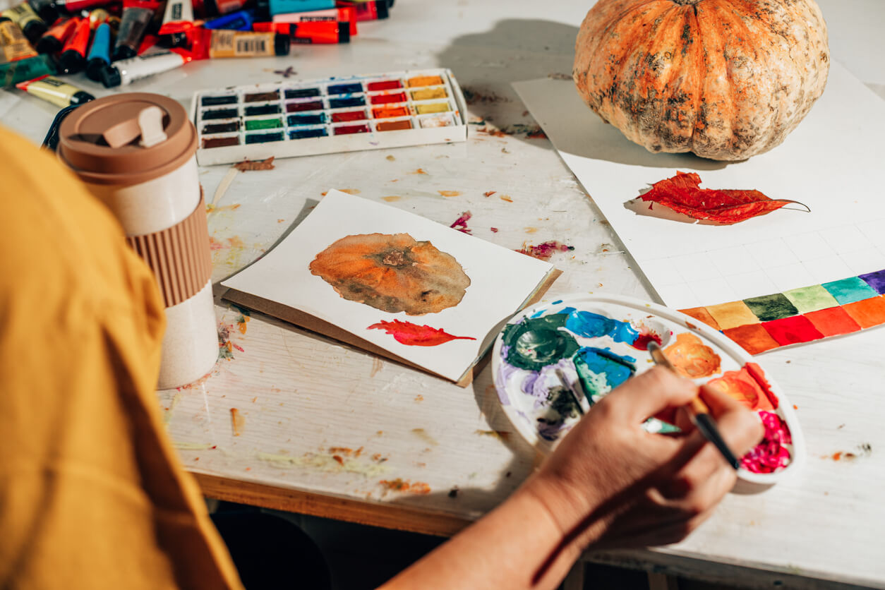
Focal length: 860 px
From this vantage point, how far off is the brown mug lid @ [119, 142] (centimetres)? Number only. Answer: 51.7
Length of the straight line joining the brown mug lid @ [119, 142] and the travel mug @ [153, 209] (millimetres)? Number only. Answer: 45
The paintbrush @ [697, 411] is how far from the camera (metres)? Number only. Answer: 0.538
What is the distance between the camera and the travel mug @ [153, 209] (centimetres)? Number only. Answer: 53.4
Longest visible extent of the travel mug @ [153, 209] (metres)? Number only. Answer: 0.181
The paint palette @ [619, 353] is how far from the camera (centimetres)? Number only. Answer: 65.7
